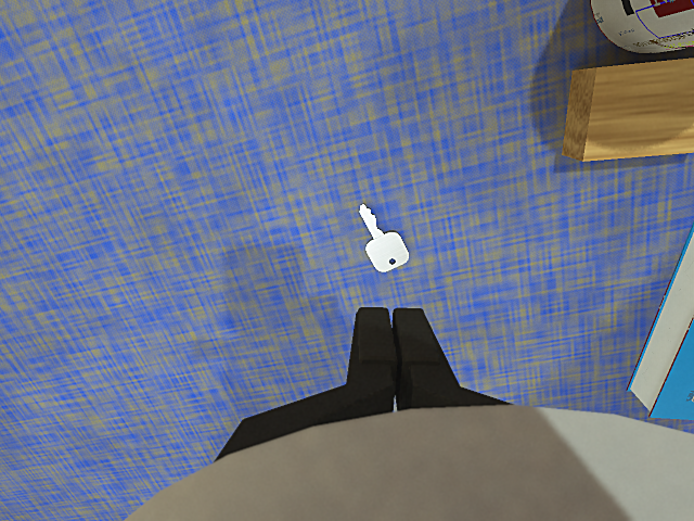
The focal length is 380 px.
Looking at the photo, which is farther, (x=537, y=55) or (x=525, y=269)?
(x=525, y=269)

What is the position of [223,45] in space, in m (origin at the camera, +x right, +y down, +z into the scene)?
(-0.062, -0.108, 0.190)

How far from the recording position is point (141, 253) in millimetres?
239

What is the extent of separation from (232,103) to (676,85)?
0.207 metres

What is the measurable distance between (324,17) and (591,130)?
13.6cm

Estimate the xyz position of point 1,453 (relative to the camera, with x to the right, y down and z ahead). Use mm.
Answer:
(-293, 163, 322)

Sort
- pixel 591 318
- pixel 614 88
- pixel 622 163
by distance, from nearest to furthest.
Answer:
pixel 614 88
pixel 622 163
pixel 591 318

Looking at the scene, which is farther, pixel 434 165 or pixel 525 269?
pixel 525 269

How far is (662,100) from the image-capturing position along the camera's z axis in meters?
0.169

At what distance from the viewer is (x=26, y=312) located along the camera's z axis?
262 millimetres

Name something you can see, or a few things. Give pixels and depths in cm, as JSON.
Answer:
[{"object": "key", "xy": [383, 244], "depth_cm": 22.3}, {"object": "block", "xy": [630, 111], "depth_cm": 17.1}]

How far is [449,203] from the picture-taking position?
0.706ft

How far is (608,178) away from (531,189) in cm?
4.0

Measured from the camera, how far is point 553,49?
18.3cm

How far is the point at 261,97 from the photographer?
19.9 cm

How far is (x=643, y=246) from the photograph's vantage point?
21.9 centimetres

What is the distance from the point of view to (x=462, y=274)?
0.232m

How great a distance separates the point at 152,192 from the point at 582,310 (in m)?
0.271
